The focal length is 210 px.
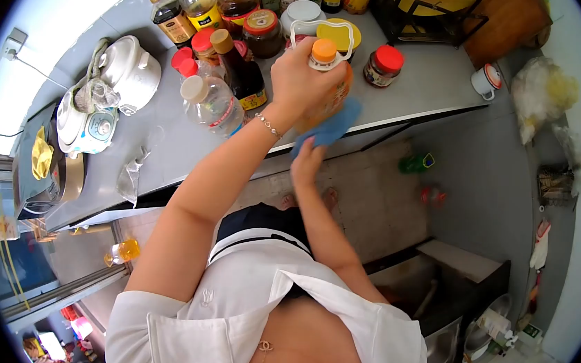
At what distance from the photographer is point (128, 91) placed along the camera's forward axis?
0.438 m

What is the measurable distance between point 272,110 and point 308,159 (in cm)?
17.0

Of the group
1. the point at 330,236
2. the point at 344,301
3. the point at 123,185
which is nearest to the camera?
the point at 344,301

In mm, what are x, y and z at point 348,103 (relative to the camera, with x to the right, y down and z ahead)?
(123, -165, 421)

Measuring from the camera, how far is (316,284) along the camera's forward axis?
0.209 m

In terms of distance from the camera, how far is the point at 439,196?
0.983m

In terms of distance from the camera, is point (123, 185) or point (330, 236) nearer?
point (330, 236)

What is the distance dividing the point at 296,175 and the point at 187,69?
29.7cm

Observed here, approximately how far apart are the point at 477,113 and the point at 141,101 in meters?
1.259

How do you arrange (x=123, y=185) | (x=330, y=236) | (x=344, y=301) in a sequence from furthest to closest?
(x=123, y=185)
(x=330, y=236)
(x=344, y=301)

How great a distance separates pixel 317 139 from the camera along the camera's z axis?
40.2 cm

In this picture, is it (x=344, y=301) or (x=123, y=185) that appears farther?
(x=123, y=185)

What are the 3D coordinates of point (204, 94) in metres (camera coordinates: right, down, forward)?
(-0.127, -0.126, 0.275)

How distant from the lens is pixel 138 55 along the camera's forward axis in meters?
0.394

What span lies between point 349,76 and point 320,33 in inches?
8.51

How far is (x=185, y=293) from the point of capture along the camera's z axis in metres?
0.184

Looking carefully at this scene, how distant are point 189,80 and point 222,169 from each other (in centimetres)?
14.4

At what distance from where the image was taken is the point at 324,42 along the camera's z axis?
0.708ft

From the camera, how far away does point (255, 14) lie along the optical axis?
40.3 centimetres

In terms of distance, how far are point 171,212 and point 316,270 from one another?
198mm

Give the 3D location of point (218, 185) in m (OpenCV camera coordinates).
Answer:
(-0.092, 0.005, 0.262)

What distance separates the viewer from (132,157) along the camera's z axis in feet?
1.802
